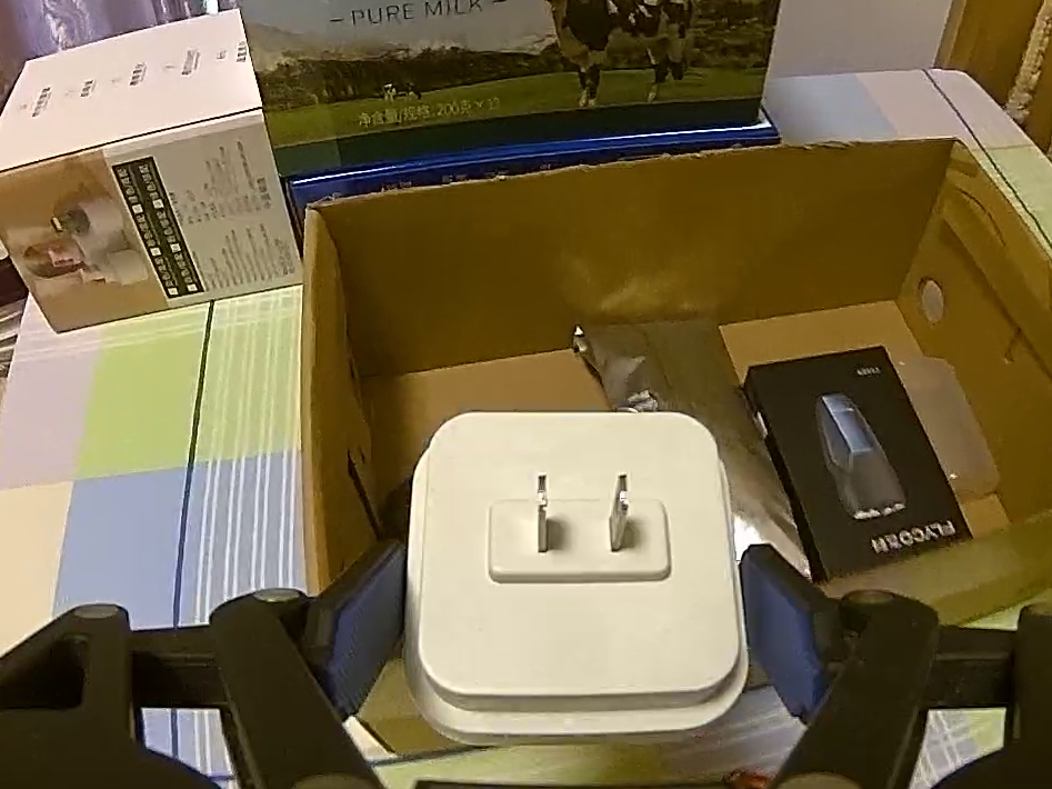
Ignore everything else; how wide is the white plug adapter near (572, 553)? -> 5.6 cm
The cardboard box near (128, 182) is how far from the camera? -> 40.3 cm
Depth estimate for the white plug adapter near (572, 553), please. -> 13.7 cm
